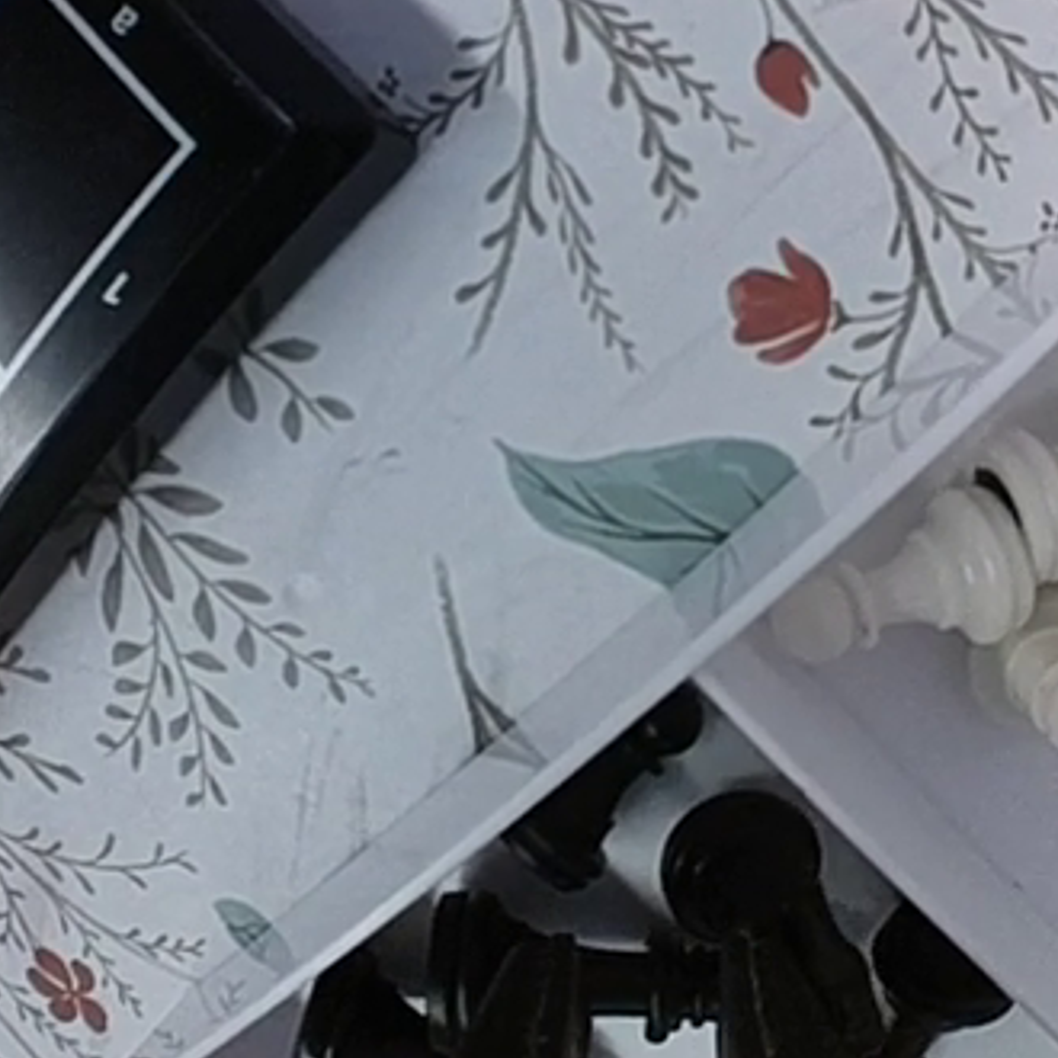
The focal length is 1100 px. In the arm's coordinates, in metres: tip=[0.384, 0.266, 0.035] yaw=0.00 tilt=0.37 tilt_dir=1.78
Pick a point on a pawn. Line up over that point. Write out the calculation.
Pawn: pixel (565, 831)
Going straight down, the gripper lands at: (660, 870)
Gap right in the picture: about -0.009 m
Gap up in the picture: about 0.009 m
Picture right, in the arm's axes = (cos(yaw), sin(yaw)) = (cos(0.00), sin(0.00)) = (1.000, 0.000)
Picture up, in the arm's axes = (-sin(yaw), cos(yaw)) = (0.000, 1.000)
Move = gap right * picture right + gap up * picture up = -0.009 * (1.000, 0.000) + 0.009 * (0.000, 1.000) = (-0.009, 0.009) m
Goal = tip + move = (0.384, 0.266) + (-0.009, 0.009) = (0.375, 0.275) m
Distance to move = sqrt((-0.009)^2 + 0.009^2) = 0.013 m
Lined up before the move (within 0.02 m)? 0.013 < 0.02, so yes
